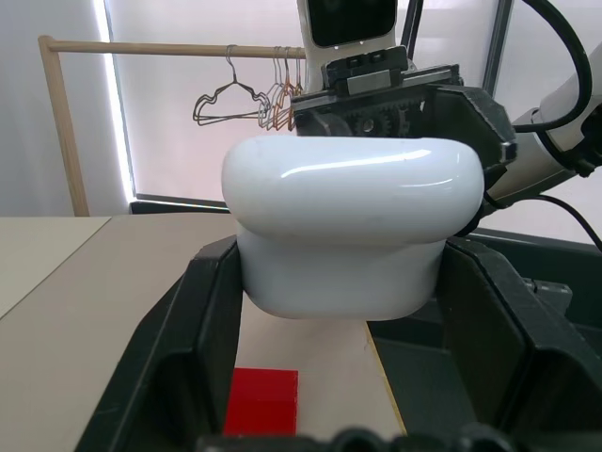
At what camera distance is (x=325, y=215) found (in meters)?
0.07

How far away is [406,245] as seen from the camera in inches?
3.33

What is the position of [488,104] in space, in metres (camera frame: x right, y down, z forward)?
(0.059, -0.039, 0.115)

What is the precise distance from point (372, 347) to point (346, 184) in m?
0.30

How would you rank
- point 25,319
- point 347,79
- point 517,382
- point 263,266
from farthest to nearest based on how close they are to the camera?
1. point 25,319
2. point 347,79
3. point 263,266
4. point 517,382

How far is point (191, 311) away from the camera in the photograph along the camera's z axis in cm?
6.8

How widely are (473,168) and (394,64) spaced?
0.349 feet

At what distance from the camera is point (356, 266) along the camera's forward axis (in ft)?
0.29

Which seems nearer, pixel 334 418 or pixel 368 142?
pixel 368 142

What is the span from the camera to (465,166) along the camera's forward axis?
7.4 cm

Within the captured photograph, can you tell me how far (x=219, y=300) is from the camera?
0.245ft

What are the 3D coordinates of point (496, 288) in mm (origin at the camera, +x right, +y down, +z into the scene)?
(37, 11, 71)

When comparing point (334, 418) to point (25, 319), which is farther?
point (25, 319)

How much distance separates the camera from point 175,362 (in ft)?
0.20

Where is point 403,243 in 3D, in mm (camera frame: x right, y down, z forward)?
(22, 3, 79)

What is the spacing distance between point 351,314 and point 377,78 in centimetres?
11.3

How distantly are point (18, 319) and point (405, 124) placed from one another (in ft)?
1.44

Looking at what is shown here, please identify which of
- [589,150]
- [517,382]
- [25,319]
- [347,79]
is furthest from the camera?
[25,319]

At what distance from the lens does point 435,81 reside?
0.519ft

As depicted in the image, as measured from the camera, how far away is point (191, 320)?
0.07 m

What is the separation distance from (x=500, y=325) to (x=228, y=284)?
0.06 metres

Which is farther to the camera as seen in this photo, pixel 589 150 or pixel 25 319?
pixel 25 319
